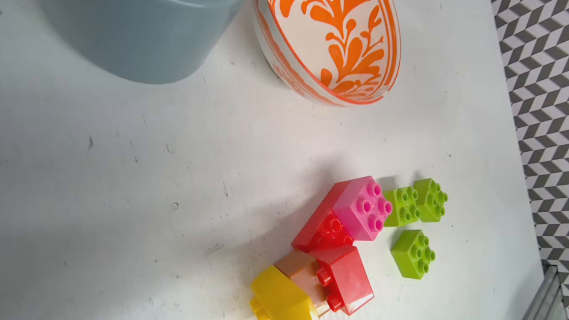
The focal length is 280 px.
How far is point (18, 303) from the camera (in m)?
0.12
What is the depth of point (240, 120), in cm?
18.8
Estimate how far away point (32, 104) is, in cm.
12.6
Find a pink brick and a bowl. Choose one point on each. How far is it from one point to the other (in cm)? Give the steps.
Pink brick: pixel (361, 208), depth ≈ 18.9 cm
Bowl: pixel (325, 11), depth ≈ 21.7 cm
Gap across the image ≈ 14.3 cm
Depth gap = 21.7 - 18.9 = 2.8 cm
Total distance = sqrt(gap across the image^2 + depth gap^2) = sqrt(14.3^2 + 2.8^2) = 14.6 cm
